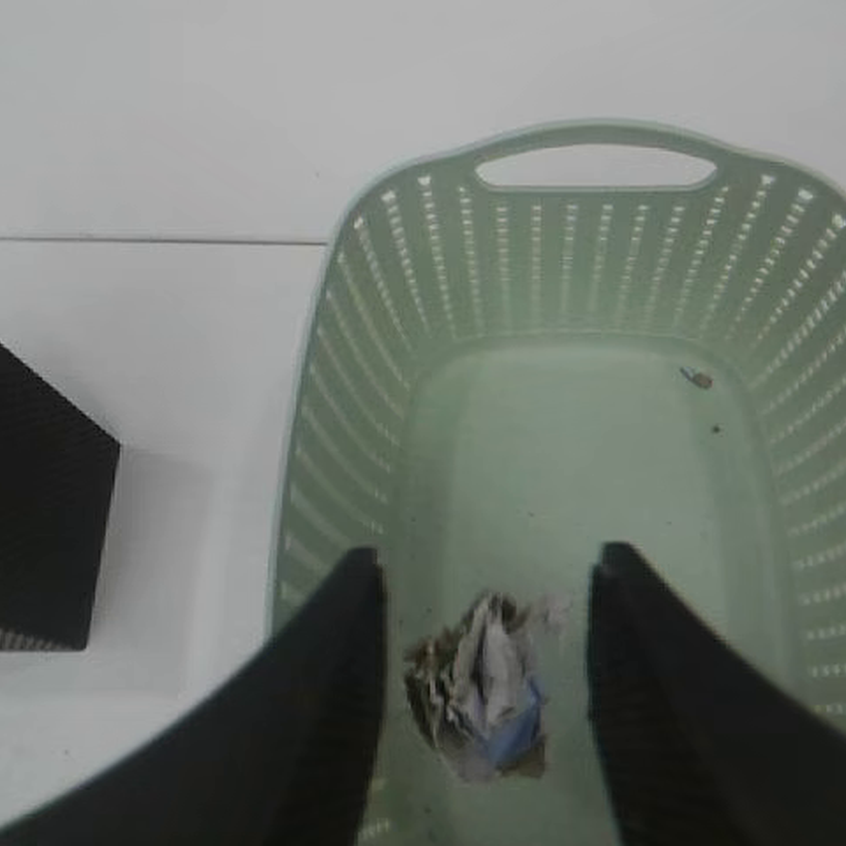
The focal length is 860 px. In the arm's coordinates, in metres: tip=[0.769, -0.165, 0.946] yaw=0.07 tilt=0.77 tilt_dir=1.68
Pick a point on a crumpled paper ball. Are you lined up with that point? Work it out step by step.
Crumpled paper ball: pixel (480, 705)
Spot straight below the gripper: (496, 640)
Error right in the picture ≈ -0.005 m
Error up in the picture ≈ -0.019 m
Picture right, in the arm's axes = (cos(yaw), sin(yaw)) = (cos(0.07), sin(0.07)) = (0.998, 0.070)
Picture up, in the arm's axes = (-sin(yaw), cos(yaw)) = (-0.070, 0.998)
Move = error right × picture right + error up × picture up = -0.005 × (0.998, 0.070) + (-0.019) × (-0.070, 0.998) = (-0.004, -0.019) m
Target = tip + move = (0.769, -0.165) + (-0.004, -0.019) = (0.765, -0.184) m
Distance to move = √((-0.004)² + (-0.019)²) = 0.019 m
Lined up (within 0.02 m)? 0.019 < 0.02, so yes
